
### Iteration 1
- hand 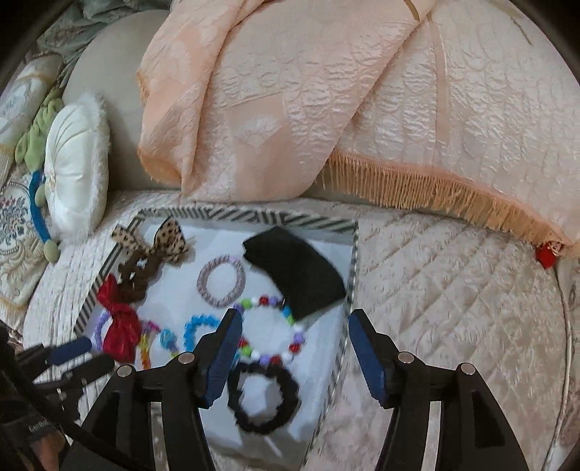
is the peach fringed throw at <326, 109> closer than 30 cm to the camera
yes


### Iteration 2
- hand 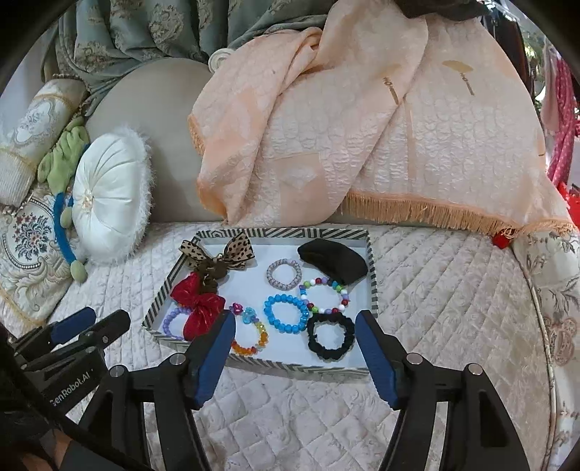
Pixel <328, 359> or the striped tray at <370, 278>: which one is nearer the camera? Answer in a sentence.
Pixel <328, 359> is closer to the camera.

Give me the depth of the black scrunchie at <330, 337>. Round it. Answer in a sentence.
It's about 27 cm away.

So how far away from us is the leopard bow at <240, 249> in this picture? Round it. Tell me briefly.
38 cm or so.


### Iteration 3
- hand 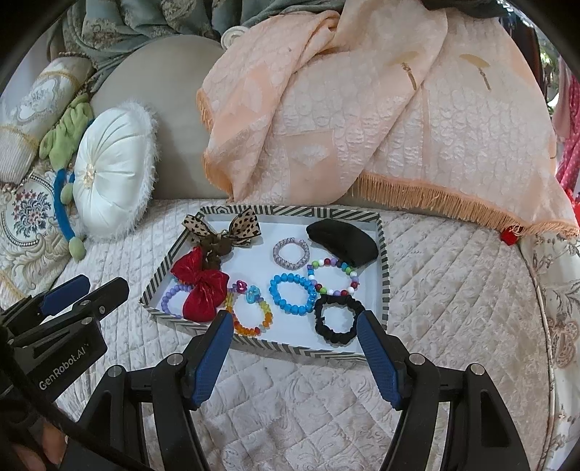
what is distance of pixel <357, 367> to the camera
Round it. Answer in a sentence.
The camera is 22 cm from pixel <357, 367>.

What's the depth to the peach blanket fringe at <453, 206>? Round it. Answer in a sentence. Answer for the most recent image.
The depth is 33 cm.

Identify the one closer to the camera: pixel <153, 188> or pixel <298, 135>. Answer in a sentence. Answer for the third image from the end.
Pixel <298, 135> sits closer.

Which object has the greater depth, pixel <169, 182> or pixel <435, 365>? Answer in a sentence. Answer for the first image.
That would be pixel <169, 182>.

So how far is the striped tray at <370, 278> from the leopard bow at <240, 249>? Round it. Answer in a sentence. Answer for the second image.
I get 22 cm.

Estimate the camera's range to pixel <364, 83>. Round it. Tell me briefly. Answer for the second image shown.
Estimated at 29 cm.

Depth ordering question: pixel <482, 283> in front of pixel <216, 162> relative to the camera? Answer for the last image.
yes

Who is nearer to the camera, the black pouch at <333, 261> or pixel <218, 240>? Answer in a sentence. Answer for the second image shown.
The black pouch at <333, 261> is nearer the lens.

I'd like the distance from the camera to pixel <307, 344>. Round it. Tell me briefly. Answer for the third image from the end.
Maybe 18 cm.

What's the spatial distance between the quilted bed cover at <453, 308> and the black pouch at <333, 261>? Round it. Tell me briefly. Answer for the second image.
About 20 cm.

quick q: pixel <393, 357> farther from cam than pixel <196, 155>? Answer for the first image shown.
no

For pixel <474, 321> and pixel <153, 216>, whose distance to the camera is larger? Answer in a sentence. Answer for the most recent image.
Pixel <153, 216>, it's more distant.

